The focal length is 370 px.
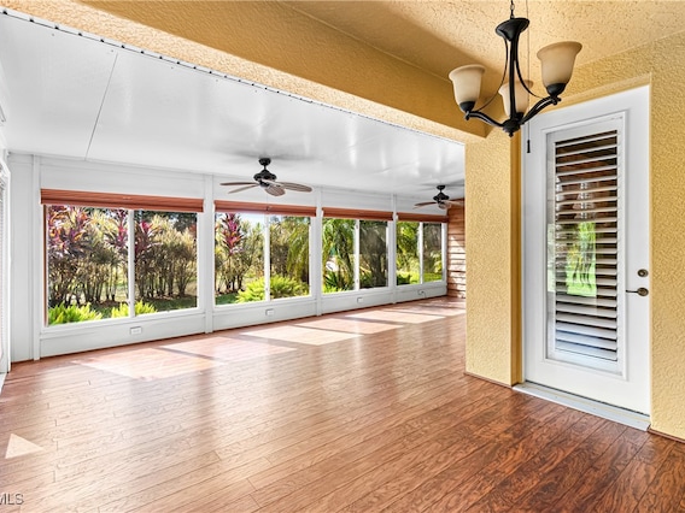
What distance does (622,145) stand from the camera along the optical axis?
279 cm

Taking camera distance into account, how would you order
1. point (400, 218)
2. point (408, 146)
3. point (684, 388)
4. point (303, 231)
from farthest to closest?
point (400, 218)
point (303, 231)
point (408, 146)
point (684, 388)

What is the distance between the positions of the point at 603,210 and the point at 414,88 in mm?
1704

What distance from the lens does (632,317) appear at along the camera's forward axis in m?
2.77

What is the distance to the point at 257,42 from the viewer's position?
1914mm

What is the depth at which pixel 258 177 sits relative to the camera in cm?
474

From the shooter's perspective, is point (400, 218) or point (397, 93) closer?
point (397, 93)

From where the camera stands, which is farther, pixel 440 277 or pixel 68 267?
pixel 440 277

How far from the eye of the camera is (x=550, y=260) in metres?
3.22

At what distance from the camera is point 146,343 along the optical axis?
5.04 m

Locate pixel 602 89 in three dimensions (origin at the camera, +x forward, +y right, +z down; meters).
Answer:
(2.81, 1.89, -1.22)

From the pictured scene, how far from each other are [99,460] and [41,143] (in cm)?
347

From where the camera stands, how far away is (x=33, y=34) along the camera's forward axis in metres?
1.93

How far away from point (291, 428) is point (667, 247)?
2783 mm

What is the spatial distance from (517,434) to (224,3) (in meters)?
3.11

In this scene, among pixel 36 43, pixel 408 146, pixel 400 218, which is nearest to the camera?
pixel 36 43

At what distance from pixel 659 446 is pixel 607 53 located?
2626 mm

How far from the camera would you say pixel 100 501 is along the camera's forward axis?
6.04ft

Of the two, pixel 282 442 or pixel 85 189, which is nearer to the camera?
pixel 282 442

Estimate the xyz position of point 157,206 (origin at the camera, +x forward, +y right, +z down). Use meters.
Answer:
(5.17, -2.64, -0.71)

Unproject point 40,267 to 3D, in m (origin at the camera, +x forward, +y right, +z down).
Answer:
(4.38, -3.70, 0.14)

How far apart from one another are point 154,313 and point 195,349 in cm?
105

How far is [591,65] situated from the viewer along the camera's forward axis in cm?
282
